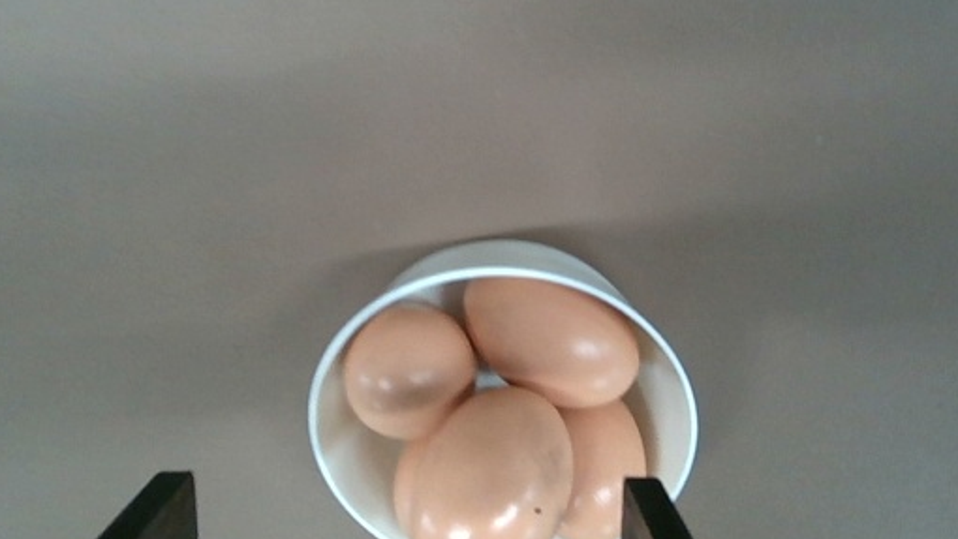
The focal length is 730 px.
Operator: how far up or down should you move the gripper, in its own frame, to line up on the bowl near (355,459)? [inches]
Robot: Down: 1.1 in
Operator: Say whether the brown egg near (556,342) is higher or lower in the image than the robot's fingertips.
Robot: Higher
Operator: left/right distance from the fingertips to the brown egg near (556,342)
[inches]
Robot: Right: 1.6 in
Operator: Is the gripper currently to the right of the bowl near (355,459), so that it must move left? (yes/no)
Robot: Yes
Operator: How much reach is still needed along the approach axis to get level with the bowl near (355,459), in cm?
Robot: 8.1 cm
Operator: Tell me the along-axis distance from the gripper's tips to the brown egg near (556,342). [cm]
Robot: 5.7 cm
